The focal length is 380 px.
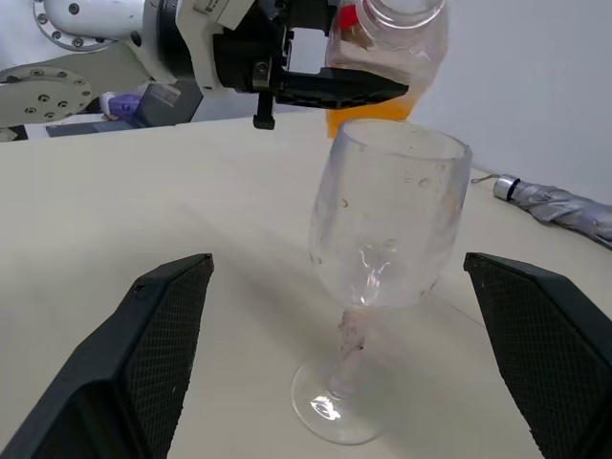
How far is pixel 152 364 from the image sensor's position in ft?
0.215

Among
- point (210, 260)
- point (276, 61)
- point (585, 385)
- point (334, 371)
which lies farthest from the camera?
point (334, 371)

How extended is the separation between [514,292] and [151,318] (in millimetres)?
74

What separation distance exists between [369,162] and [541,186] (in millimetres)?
499

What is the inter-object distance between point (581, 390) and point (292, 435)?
0.192m

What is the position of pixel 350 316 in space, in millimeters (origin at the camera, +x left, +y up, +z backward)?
(-27, -49, -213)

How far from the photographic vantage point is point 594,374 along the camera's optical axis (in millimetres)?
60

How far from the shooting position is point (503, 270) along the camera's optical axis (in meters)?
0.086

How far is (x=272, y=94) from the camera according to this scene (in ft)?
0.722

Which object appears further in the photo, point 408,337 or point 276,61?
point 408,337

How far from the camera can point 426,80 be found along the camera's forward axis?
0.214m

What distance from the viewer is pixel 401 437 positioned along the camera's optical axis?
225mm

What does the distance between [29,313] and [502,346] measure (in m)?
0.320

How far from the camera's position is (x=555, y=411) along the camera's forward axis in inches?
2.65

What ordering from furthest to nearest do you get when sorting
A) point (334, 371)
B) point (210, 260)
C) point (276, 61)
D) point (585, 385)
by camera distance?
point (334, 371) > point (276, 61) > point (210, 260) > point (585, 385)

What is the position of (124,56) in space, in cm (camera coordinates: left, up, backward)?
(10.8, 10.6, -22.6)

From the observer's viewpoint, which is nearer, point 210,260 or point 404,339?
point 210,260

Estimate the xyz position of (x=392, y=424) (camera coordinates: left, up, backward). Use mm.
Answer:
(-56, -121, -232)

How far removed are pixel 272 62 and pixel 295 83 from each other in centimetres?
1.7

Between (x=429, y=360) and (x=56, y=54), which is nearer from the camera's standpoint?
(x=56, y=54)

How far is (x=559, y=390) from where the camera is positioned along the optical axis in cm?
6.6

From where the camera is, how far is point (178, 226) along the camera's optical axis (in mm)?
407

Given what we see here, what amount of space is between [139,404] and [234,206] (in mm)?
407
